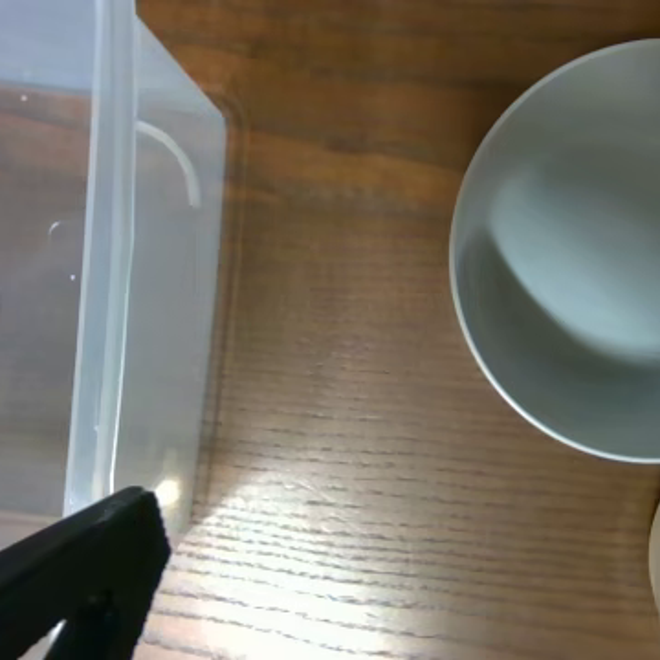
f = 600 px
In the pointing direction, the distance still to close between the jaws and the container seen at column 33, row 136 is 15 cm.
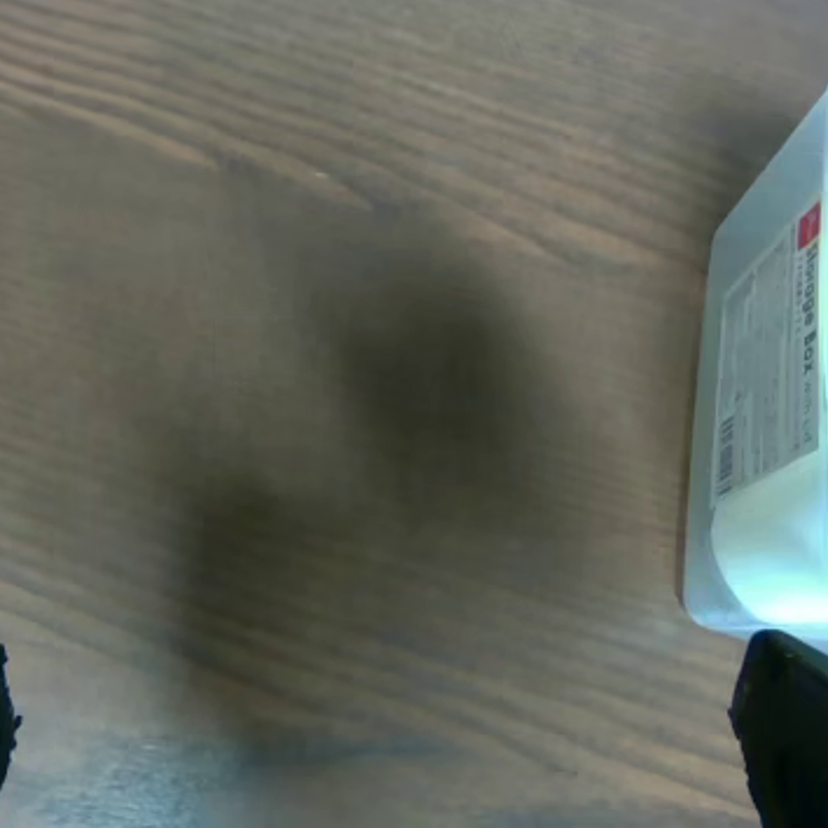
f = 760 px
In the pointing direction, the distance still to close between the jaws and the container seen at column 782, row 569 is 9 cm.
